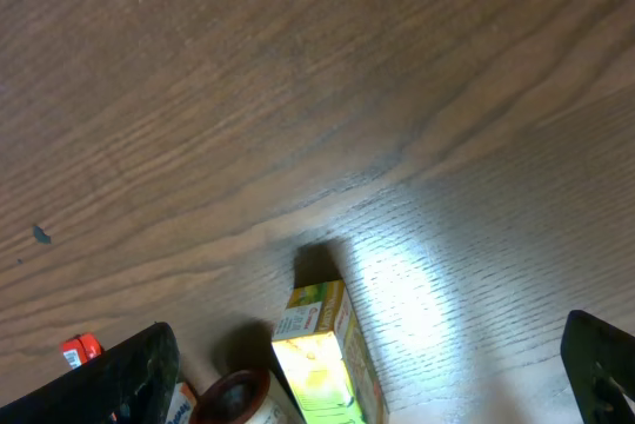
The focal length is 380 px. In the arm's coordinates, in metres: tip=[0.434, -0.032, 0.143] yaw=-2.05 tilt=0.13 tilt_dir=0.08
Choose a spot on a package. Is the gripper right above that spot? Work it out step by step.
Package: pixel (319, 340)
Where the gripper would land: (378, 190)
Gap right in the picture ≈ -0.031 m
Gap up in the picture ≈ -0.075 m
Picture right, in the arm's axes = (cos(yaw), sin(yaw)) = (cos(-2.05), sin(-2.05)) = (-0.461, -0.887)
Picture up, in the arm's axes = (-sin(yaw), cos(yaw)) = (0.887, -0.461)
Move = gap right · picture right + gap up · picture up = -0.031 · (-0.461, -0.887) + (-0.075) · (0.887, -0.461) = (-0.052, 0.062) m
Goal = tip + move = (0.434, -0.032) + (-0.052, 0.062) = (0.382, 0.030) m
Distance to move = √((-0.052)² + 0.062²) = 0.081 m
Lined up (within 0.02 m)? 0.081 ≥ 0.02, so no
